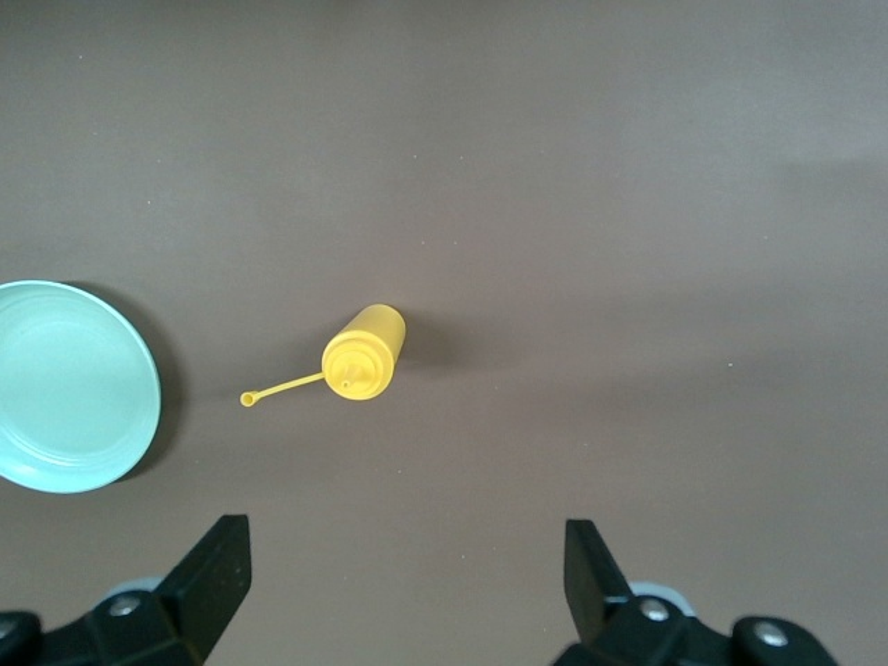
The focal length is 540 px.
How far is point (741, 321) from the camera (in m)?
0.486
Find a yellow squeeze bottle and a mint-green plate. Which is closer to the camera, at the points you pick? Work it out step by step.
Yellow squeeze bottle: at (358, 360), depth ≈ 34.3 cm
Mint-green plate: at (78, 373), depth ≈ 49.5 cm
Comparison: 34.3 < 49.5
Closer to the camera: yellow squeeze bottle
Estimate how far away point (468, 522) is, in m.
0.526
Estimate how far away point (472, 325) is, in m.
0.488
